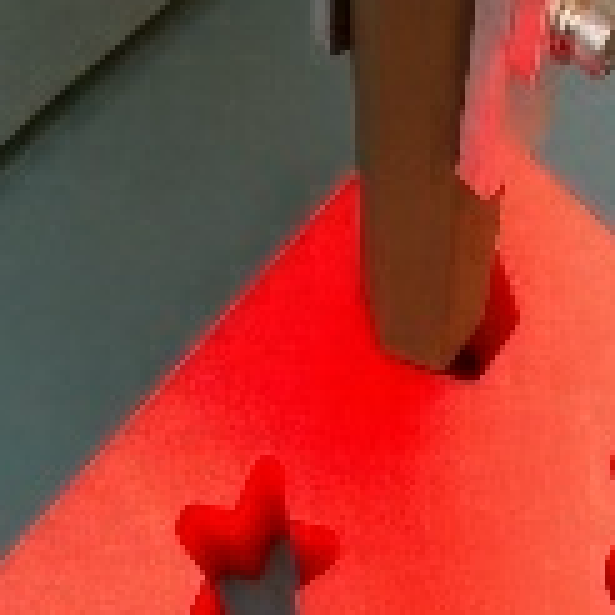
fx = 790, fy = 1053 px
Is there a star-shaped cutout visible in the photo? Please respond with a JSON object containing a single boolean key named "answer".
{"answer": true}
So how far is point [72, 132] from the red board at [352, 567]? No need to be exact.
~18cm
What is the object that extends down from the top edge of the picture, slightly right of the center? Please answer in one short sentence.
It is a long brown piece with flat, angled sides.
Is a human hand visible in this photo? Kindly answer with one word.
No
